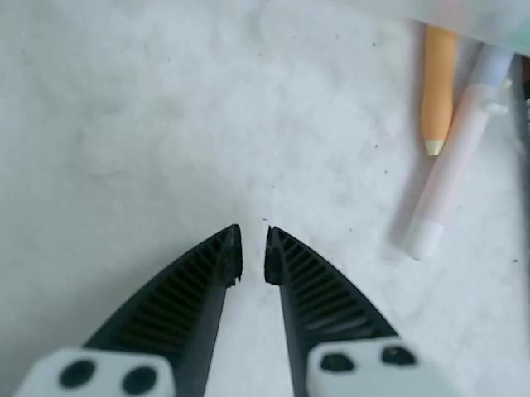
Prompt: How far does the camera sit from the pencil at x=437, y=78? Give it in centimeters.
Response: It's roughly 18.3 cm from the lens.

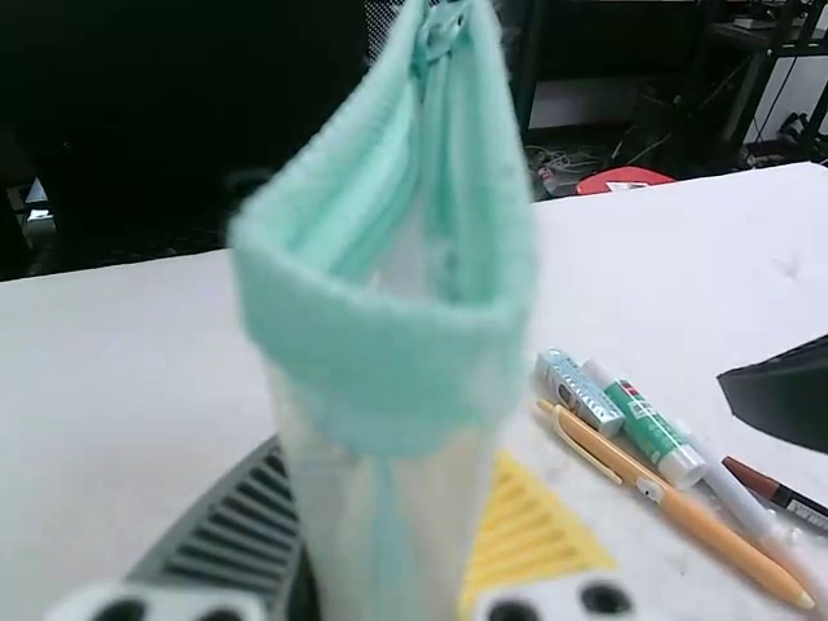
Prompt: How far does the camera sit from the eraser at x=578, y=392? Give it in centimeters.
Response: It's roughly 32.2 cm from the lens.

